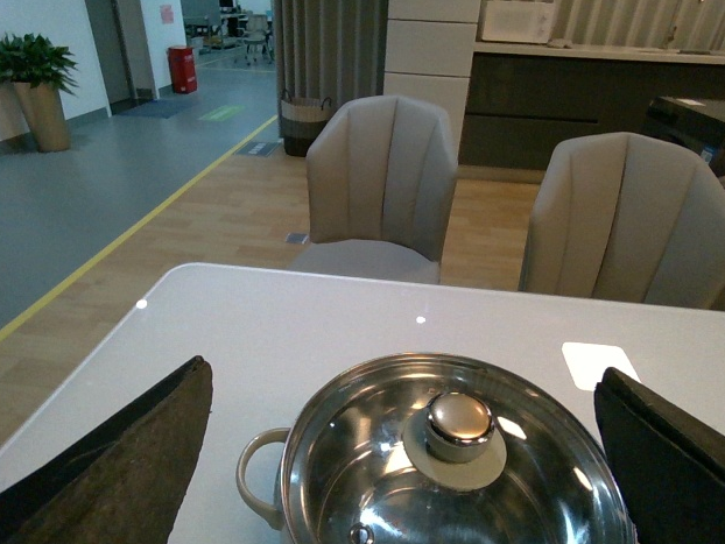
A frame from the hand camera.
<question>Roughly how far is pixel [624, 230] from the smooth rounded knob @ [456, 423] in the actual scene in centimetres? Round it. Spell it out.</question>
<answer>One hundred eight centimetres.</answer>
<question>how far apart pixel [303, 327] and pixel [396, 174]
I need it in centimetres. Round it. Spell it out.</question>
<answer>Eighty-nine centimetres.</answer>
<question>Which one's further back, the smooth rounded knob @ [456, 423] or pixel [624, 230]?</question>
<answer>Pixel [624, 230].</answer>
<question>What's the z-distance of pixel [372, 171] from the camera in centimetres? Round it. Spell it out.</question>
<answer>One hundred fifty-one centimetres.</answer>
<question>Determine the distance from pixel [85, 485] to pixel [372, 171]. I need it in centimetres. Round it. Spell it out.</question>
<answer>One hundred forty-nine centimetres.</answer>
